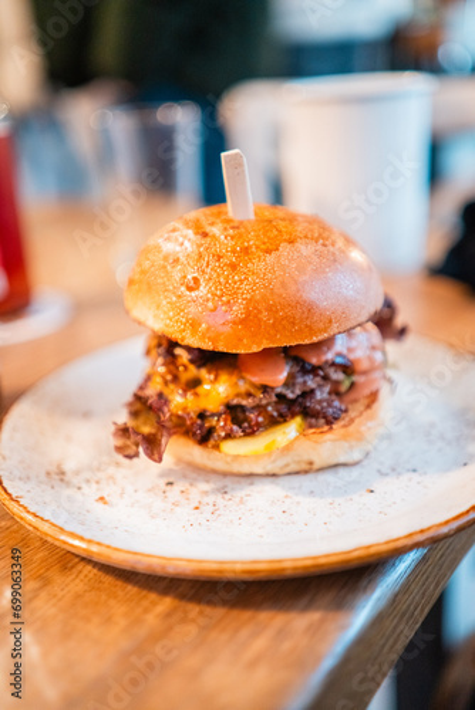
the glossy bun crust at (251, 281) observed depth - 0.38 m.
the bottom bun observed depth - 0.39 m.
the burger observed depth - 0.38 m.
the melted cheese observed depth - 0.40 m.
the white paper cup at (361, 159) observed depth - 0.57 m.
the surface at (174, 430) observed depth - 0.39 m.
the glossy bun crust at (251, 281) ↔ the melted cheese at (201, 385) distance - 0.05 m.
the surface at (451, 320) distance to camera - 0.53 m.
